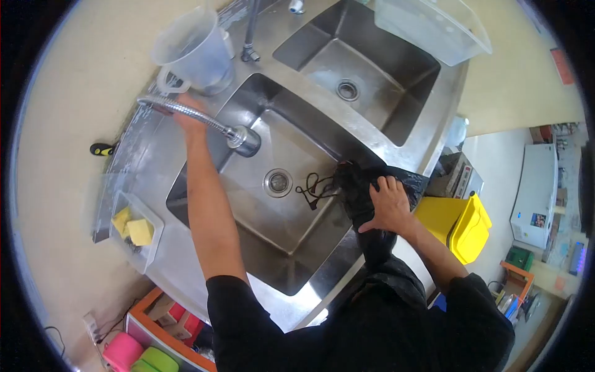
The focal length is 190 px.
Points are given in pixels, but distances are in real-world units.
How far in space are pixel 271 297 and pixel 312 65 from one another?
0.917 meters

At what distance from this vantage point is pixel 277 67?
447 millimetres

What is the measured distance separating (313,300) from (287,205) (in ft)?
1.319

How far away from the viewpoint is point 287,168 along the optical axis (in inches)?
30.01

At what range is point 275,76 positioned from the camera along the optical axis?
44.7 cm

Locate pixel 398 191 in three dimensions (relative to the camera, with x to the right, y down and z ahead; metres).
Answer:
(0.216, 0.007, 0.395)

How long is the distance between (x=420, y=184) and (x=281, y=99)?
0.639 meters

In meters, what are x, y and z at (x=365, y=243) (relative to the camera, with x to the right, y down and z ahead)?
(0.161, 0.142, 0.460)

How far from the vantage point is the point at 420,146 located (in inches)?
18.47

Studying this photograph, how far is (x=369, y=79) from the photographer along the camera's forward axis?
2.563 ft

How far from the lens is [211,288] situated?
22.8cm

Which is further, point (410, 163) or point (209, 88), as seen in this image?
point (410, 163)

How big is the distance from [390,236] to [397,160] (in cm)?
20.6

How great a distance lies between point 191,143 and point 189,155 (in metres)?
0.025

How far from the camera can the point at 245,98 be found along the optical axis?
0.675 metres

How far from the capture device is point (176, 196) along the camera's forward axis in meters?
0.440

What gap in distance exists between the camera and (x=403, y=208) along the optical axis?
36.1 centimetres

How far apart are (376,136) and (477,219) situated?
1.102m

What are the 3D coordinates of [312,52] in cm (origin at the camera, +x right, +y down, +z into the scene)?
(4.4, -63.7, 73.0)

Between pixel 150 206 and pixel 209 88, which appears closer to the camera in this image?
pixel 209 88
